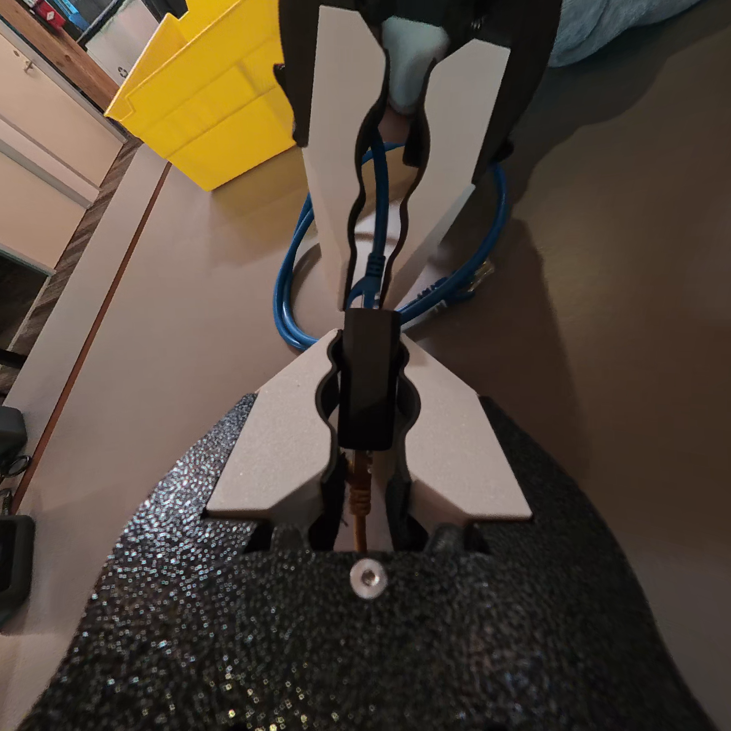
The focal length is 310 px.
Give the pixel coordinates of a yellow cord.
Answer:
(361, 486)

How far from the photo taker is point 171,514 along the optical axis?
62 millimetres

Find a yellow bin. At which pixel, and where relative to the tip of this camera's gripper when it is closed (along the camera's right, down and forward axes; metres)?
(205, 110), offset (-0.149, -0.222, 0.134)

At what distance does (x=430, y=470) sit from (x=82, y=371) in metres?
0.422

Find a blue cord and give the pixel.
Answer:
(374, 273)

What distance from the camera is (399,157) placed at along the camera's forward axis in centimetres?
23.9

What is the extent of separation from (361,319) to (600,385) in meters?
0.100

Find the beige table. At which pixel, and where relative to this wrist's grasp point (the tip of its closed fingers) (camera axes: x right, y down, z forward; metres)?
[178, 356], offset (-0.163, 0.007, 0.115)

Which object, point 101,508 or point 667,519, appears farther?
point 101,508

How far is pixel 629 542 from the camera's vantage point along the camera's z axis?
0.338 feet

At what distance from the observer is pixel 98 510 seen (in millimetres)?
233

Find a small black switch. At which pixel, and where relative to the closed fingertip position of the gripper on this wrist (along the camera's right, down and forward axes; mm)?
(367, 379), offset (1, 21, -42)

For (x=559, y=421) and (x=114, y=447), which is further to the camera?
(x=114, y=447)

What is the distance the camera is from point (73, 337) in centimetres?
38.7

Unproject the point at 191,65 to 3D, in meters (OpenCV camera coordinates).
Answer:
(-0.143, -0.247, 0.252)

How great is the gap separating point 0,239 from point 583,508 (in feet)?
14.747

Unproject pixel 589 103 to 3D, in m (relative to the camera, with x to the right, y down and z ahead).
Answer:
(0.131, -0.153, 0.179)

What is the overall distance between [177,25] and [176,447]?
511 millimetres

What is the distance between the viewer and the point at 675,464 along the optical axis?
105 millimetres

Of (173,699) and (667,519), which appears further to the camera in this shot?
(667,519)

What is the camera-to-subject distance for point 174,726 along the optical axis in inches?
1.44

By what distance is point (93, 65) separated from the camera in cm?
242.8
